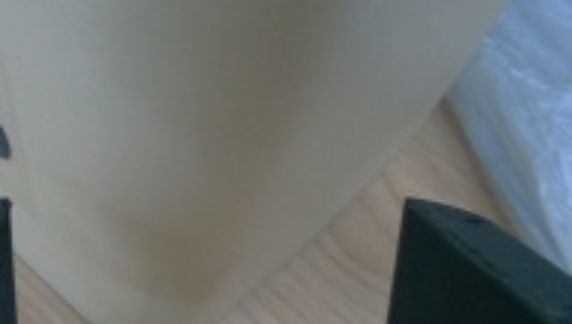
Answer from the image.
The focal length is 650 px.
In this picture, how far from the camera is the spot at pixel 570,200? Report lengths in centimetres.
18.6

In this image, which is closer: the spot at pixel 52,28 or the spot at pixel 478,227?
spot at pixel 52,28

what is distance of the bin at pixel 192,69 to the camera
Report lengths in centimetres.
6.8

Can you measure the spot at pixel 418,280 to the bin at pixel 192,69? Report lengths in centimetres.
4.9

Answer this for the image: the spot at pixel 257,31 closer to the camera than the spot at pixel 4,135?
Yep

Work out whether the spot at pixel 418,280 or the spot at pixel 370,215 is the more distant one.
spot at pixel 370,215

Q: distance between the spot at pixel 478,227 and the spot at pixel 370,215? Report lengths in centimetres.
10.3

